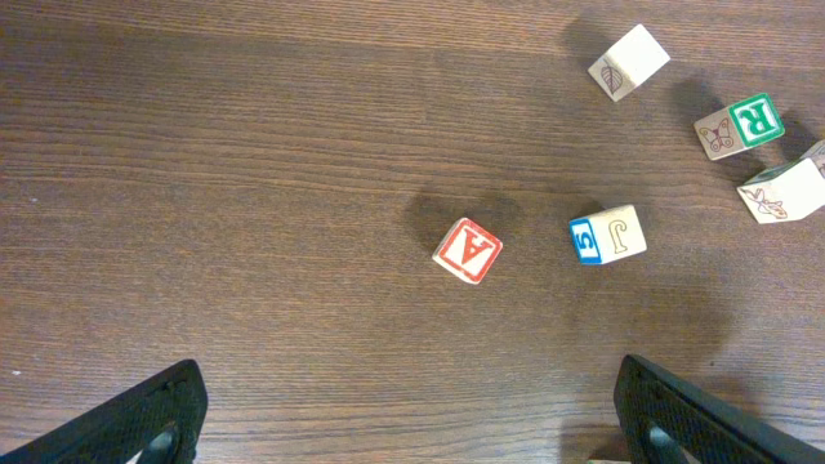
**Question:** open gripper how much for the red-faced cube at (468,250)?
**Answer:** 3.2 centimetres

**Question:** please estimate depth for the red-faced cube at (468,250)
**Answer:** 25.0 centimetres

